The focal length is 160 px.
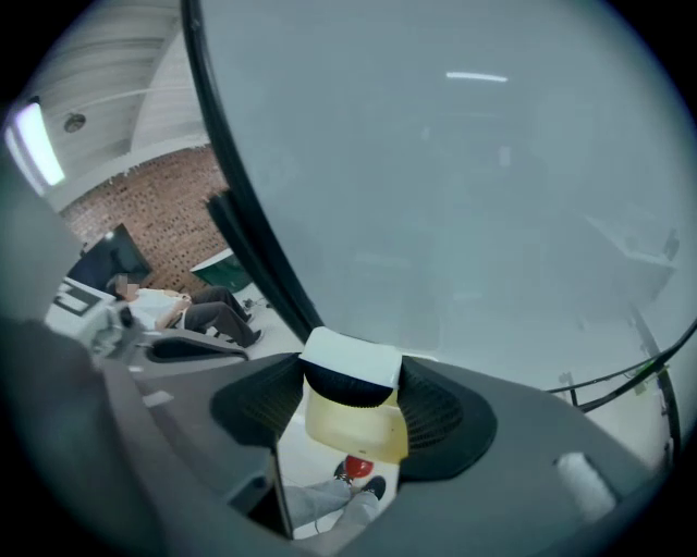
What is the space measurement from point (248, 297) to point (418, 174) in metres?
2.38

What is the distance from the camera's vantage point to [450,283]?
0.09 metres

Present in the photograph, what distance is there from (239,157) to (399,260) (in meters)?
0.11

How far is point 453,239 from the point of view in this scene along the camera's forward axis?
75 mm

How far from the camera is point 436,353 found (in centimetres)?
14.7

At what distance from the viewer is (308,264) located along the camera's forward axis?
0.390 ft

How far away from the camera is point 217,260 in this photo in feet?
6.12

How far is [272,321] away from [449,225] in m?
1.77

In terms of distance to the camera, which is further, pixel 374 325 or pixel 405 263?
pixel 374 325

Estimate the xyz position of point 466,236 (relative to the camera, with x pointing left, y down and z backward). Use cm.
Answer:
(-5.9, -2.0, -7.2)

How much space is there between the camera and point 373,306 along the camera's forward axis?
12.8cm

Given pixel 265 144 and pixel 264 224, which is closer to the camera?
pixel 265 144

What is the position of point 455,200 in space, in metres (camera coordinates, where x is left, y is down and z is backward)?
(-0.047, -0.033, -0.062)

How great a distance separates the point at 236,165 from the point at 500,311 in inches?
7.93

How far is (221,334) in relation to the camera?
1.37m

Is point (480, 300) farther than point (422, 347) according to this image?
No

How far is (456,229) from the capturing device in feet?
0.23
